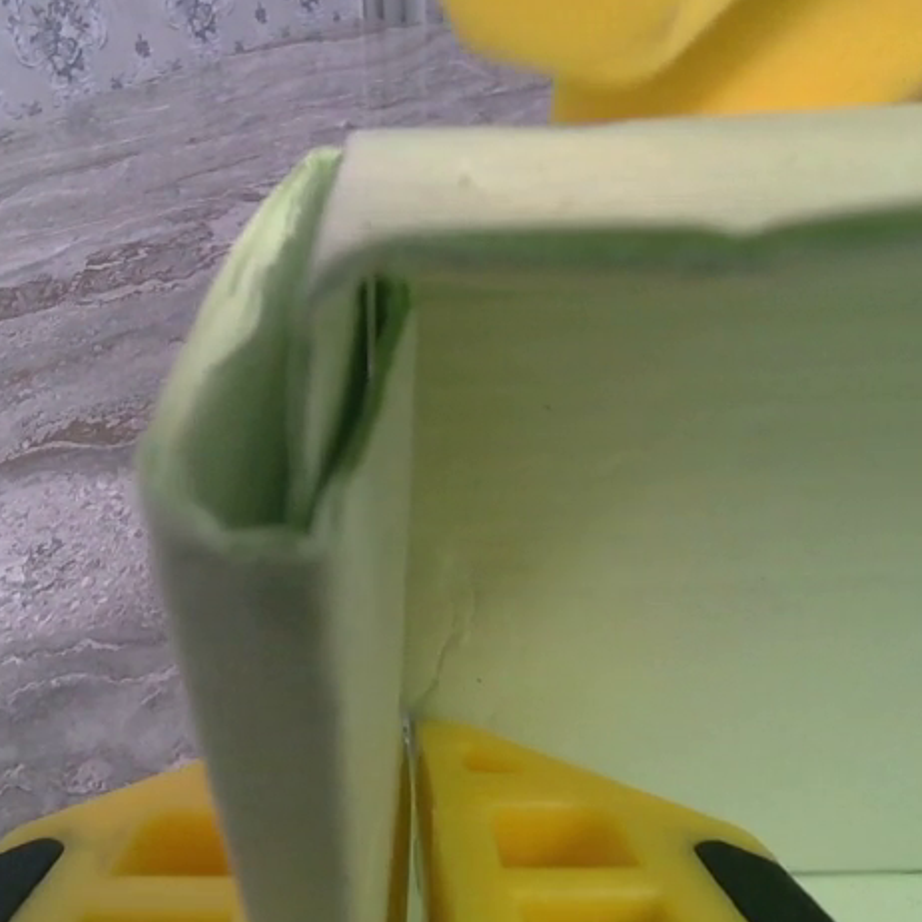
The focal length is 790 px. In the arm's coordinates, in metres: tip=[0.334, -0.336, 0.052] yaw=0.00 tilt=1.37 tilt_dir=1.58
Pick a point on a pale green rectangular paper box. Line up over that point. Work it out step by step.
Pale green rectangular paper box: at (575, 444)
Where the gripper would land: (376, 764)
Gap right in the image ~ 0.019 m
Gap up in the image ~ 0.001 m
Image right, in the arm's axes = (cos(yaw), sin(yaw)) = (cos(0.00), sin(0.00)) = (1.000, 0.000)
Image up, in the arm's axes = (-sin(yaw), cos(yaw)) = (0.000, 1.000)
Move = gap right * image right + gap up * image up = 0.019 * (1.000, 0.000) + 0.001 * (0.000, 1.000) = (0.019, 0.001) m
Goal = tip + move = (0.334, -0.336) + (0.019, 0.001) = (0.353, -0.335) m
Distance to move = sqrt(0.019**2 + 0.001**2) = 0.019 m
Lined up to begin with (within 0.02 m)? 0.019 < 0.02, so yes
